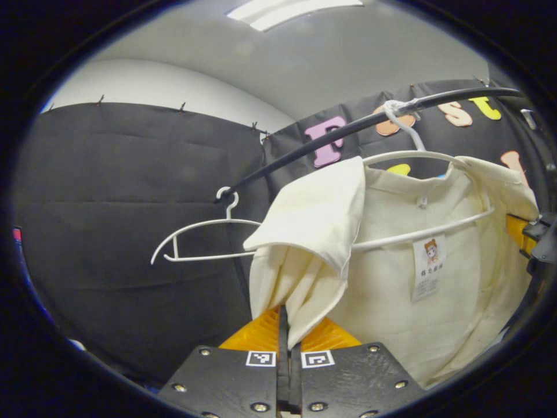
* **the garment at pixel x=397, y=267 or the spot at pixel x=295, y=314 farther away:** The garment at pixel x=397, y=267
